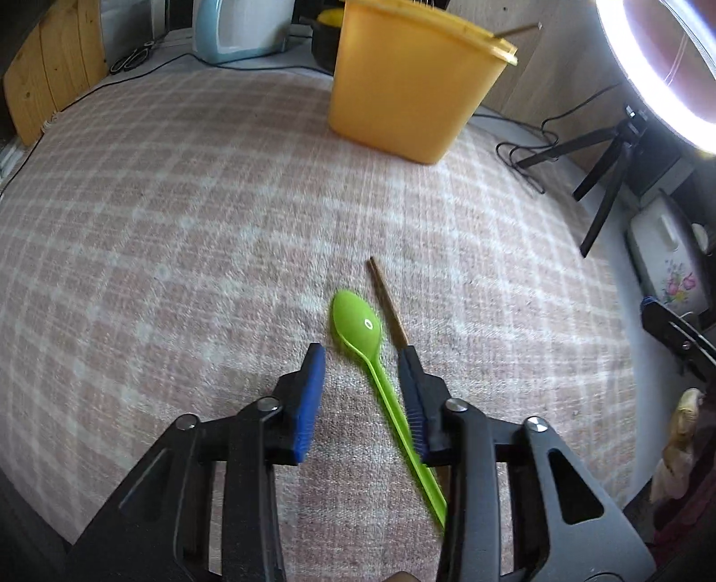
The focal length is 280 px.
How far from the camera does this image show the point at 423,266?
18.7cm

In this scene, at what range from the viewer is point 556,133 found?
398mm

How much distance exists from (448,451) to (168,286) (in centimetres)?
16.3

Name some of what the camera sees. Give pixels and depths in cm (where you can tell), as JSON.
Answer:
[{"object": "tall yellow plastic tub", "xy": [412, 80], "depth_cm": 16.3}, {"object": "glowing ring light", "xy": [662, 67]}, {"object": "slim brown wooden chopstick", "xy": [385, 300], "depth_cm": 16.8}, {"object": "bright green plastic spoon", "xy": [358, 323], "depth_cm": 14.8}, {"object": "pink-and-cream checked woven cloth", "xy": [178, 233], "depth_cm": 15.2}]

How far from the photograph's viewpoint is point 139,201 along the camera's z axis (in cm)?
15.3

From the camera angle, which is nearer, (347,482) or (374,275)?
(347,482)

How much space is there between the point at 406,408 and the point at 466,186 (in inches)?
8.95

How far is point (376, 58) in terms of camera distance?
0.151 meters

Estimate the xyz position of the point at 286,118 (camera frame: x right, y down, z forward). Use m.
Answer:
(-0.071, -0.159, 0.227)

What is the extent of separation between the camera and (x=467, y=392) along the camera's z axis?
154 millimetres

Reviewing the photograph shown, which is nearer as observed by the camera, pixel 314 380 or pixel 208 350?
pixel 314 380

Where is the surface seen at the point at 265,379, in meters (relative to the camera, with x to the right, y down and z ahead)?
(-0.049, 0.050, 0.131)

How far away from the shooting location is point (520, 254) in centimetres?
22.2

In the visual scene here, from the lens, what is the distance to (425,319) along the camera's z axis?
0.555ft

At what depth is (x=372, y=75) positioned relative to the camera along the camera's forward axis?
166 millimetres

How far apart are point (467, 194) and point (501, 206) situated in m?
0.044

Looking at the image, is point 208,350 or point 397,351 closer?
point 208,350

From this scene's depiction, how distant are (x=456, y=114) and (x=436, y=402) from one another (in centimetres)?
21.1
